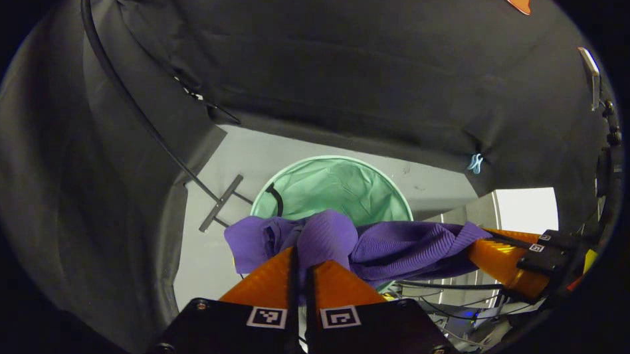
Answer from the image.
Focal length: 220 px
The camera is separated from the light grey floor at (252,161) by 91.7 centimetres.
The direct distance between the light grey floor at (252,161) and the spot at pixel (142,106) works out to 54.4 centimetres.
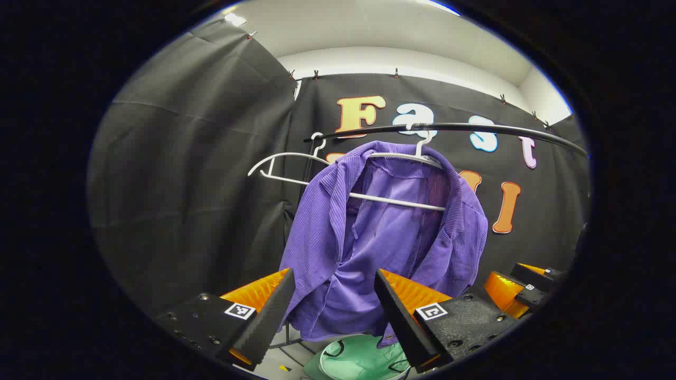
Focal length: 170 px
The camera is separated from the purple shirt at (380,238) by 29.4 centimetres.
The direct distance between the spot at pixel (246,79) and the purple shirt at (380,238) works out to 92.8 centimetres.
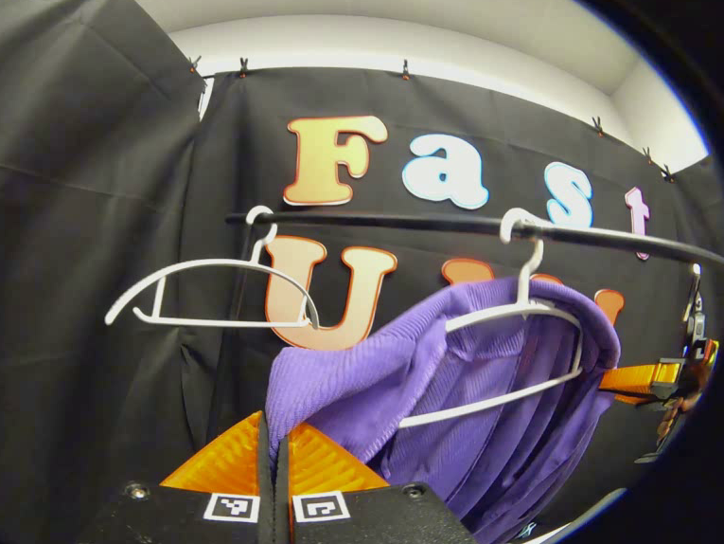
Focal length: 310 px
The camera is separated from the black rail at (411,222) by 30.6 centimetres.
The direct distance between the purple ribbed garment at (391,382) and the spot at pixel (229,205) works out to 77.9 centimetres.
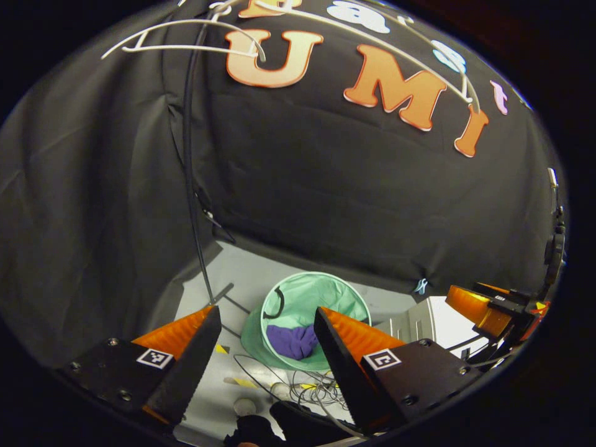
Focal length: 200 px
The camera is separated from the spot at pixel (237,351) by 70.8 centimetres.
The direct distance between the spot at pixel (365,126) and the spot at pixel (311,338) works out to 93.3 centimetres.
